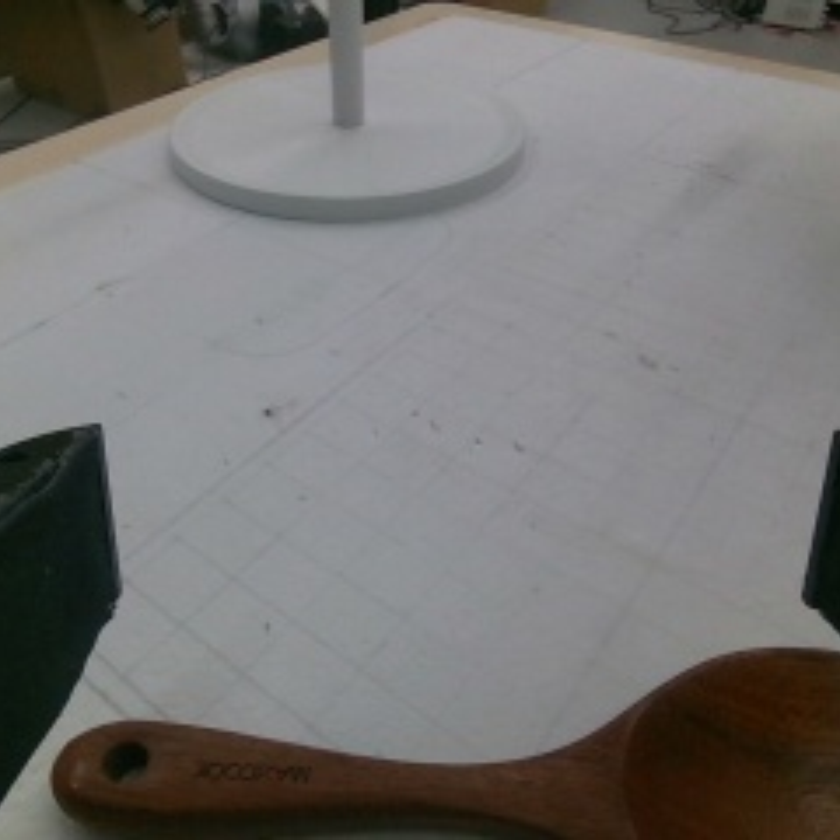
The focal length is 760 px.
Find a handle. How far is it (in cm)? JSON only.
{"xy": [152, 778], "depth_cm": 16.5}
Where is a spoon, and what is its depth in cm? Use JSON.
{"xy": [764, 750], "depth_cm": 17.6}
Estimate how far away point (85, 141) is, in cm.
46.4
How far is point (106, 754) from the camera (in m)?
0.168
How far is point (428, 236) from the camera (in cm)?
36.9
